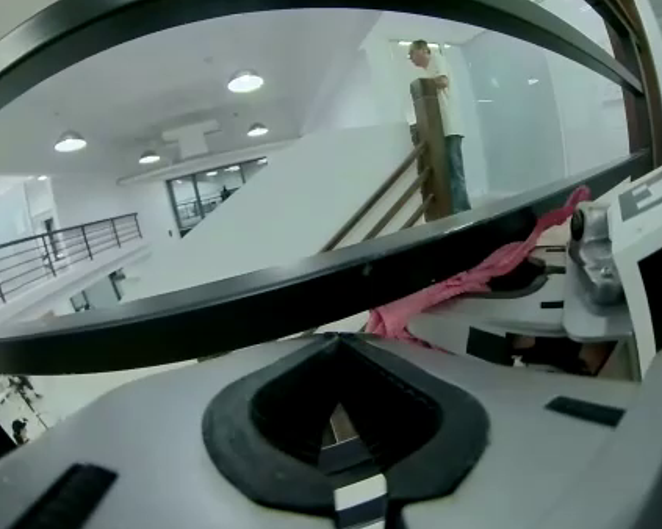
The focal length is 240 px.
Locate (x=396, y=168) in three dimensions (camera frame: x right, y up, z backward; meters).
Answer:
(0.524, 0.750, -1.716)

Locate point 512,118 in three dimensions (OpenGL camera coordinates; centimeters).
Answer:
(246.5, 184.8, -227.9)

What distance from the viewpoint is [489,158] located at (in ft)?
9.652

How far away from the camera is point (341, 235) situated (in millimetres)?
1731

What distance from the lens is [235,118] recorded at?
16.291ft

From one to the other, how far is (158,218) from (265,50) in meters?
5.511

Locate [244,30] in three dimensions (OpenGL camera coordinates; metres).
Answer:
(-1.367, 3.453, -2.375)

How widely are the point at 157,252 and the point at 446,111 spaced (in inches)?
311.41

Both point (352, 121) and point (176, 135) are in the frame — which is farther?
point (176, 135)

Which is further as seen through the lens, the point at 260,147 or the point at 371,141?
the point at 260,147

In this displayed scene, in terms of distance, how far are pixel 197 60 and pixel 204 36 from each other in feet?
1.958

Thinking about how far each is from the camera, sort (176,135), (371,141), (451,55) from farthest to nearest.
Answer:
(176,135), (451,55), (371,141)

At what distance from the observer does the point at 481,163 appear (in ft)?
9.992

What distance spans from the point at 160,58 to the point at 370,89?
3554 mm

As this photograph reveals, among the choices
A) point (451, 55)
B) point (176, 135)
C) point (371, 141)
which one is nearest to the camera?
point (371, 141)

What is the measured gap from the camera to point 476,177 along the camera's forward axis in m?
3.107

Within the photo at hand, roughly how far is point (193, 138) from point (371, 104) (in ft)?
15.566

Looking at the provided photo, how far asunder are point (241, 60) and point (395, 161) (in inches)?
147.92

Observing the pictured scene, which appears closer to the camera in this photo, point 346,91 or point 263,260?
point 263,260

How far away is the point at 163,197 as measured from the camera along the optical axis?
19.154 ft

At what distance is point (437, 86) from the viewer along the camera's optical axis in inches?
58.08

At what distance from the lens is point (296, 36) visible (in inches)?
107.43

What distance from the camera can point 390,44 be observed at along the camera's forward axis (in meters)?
2.260
